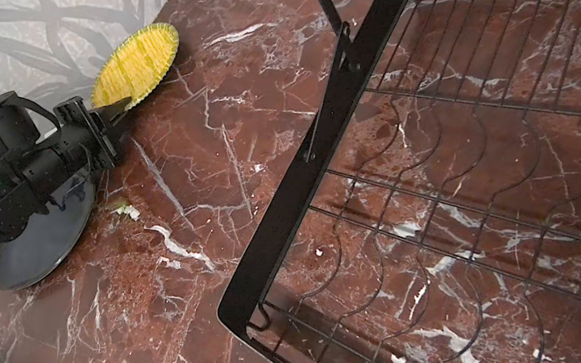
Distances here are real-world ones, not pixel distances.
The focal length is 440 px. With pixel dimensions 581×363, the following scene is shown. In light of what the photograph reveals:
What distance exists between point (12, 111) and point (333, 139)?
1.178 feet

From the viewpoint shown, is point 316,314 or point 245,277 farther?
point 316,314

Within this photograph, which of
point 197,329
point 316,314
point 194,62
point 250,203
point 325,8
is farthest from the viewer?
point 194,62

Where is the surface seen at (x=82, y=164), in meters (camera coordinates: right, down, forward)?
(-0.277, -0.021, 0.547)

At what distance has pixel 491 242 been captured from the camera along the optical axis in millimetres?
372

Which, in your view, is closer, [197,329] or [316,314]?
[316,314]

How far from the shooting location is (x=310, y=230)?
438mm

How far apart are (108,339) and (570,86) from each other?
19.73 inches

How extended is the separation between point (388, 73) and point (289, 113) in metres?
0.12

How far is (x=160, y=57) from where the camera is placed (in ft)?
2.18

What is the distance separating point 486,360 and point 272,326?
16.7 cm

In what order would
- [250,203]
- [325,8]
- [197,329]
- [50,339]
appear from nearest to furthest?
[325,8] < [197,329] < [250,203] < [50,339]

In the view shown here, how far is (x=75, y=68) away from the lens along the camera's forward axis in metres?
0.74

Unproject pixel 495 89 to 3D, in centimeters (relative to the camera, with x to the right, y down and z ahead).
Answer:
(18.0, -7.9, 42.6)

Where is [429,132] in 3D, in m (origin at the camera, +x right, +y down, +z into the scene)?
(0.125, -0.044, 0.433)

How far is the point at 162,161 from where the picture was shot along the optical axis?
0.57 meters

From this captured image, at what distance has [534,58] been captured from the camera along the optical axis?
1.399ft

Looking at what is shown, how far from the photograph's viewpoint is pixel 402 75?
47.3 centimetres

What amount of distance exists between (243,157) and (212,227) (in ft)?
0.28

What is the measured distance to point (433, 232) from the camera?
0.39 m

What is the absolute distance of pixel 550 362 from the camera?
1.066ft

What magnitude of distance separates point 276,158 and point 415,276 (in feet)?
0.62

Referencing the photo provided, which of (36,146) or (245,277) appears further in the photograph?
(36,146)
